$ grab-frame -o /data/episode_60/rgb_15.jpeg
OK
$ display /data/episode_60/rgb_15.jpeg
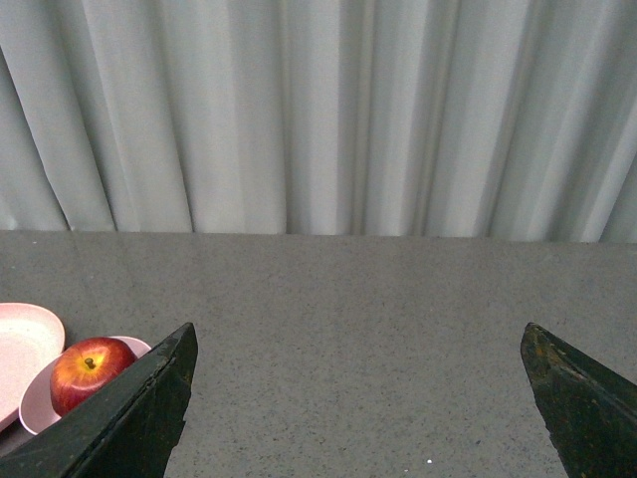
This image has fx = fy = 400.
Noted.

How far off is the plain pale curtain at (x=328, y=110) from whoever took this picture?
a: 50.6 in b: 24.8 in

b

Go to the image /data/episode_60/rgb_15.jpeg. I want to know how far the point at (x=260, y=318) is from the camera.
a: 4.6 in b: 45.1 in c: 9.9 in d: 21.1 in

d

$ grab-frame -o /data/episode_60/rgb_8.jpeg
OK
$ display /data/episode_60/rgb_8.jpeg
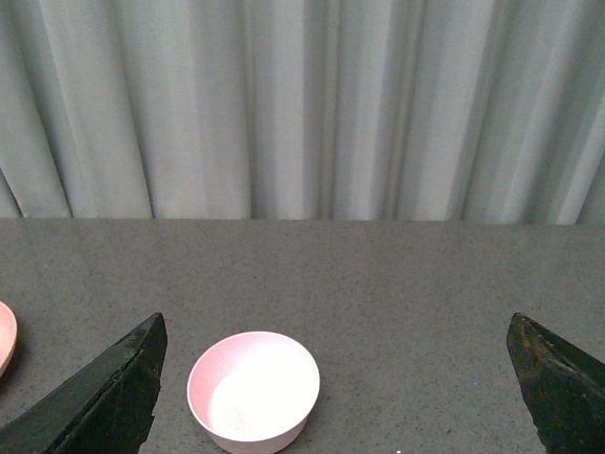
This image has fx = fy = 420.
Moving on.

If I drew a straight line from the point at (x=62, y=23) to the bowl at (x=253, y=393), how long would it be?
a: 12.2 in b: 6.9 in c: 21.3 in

c

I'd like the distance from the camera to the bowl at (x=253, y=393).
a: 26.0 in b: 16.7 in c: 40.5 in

b

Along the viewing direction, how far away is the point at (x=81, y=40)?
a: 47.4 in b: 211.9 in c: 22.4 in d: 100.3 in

c

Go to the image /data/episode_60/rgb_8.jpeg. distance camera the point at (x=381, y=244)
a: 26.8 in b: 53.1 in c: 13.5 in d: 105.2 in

a

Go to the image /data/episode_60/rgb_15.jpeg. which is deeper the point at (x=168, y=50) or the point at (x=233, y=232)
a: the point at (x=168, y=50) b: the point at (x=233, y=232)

b

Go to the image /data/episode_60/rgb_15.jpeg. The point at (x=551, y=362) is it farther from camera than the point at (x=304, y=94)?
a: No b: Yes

a

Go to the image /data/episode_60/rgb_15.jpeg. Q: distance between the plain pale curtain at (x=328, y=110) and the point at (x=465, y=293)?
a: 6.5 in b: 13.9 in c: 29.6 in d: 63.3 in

b

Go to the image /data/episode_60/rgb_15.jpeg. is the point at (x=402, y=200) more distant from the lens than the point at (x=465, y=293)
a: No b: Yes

b

